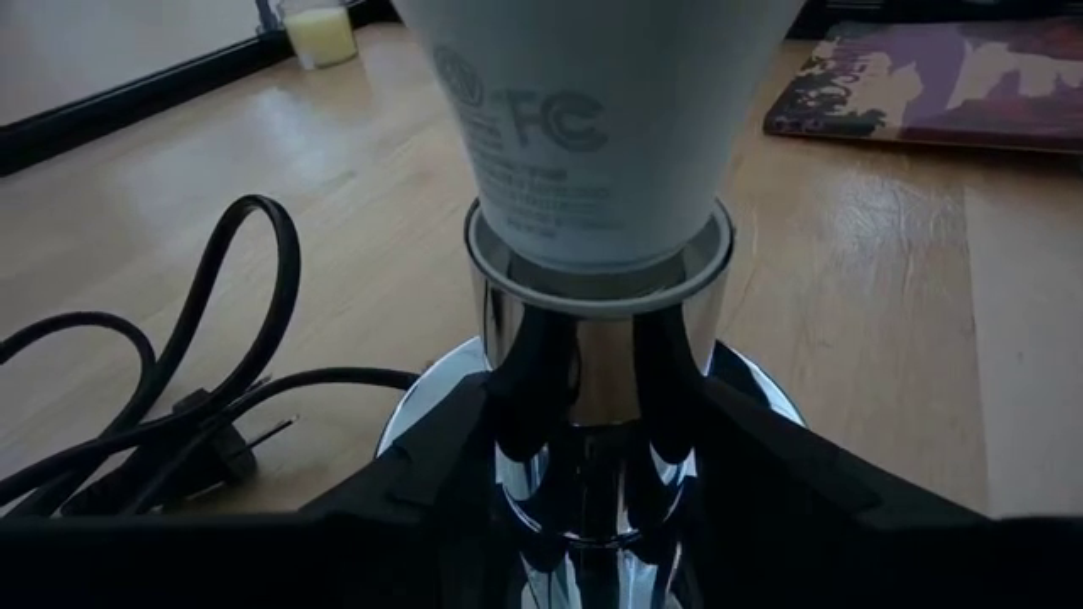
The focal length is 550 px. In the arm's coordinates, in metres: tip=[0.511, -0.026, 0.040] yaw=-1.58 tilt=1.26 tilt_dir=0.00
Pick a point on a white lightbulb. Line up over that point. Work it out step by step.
White lightbulb: pixel (599, 87)
Where the gripper would land: (593, 509)
Gap right in the image ≈ -0.002 m
Gap up in the image ≈ -0.022 m (measured in the arm's xy plane; from this camera angle, the point appears above the landing spot)
Image right, in the arm's axes = (cos(yaw), sin(yaw)) = (cos(-1.58), sin(-1.58)) = (-0.009, -1.000)
Image up, in the arm's axes = (-sin(yaw), cos(yaw)) = (1.000, -0.009)
Move = gap right × image right + gap up × image up = -0.002 × (-0.009, -1.000) + (-0.022) × (1.000, -0.009) = (-0.022, 0.002) m
Target = tip + move = (0.511, -0.026) + (-0.022, 0.002) = (0.489, -0.024) m
Length of the move = √((-0.022)² + 0.002²) = 0.022 m
Lined up to begin with (within 0.02 m)? 0.022 ≥ 0.02, so no
